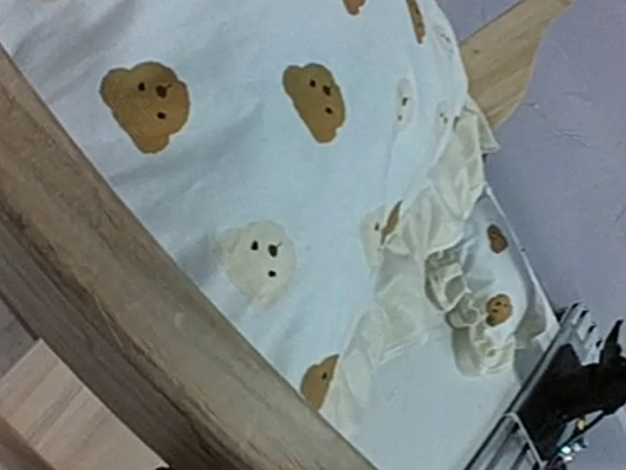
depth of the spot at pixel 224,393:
7.9 centimeters.
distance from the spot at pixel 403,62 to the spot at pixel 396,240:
13.3 centimeters.
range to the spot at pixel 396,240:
40.2 centimeters.
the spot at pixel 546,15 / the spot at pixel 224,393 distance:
50.0 centimeters.
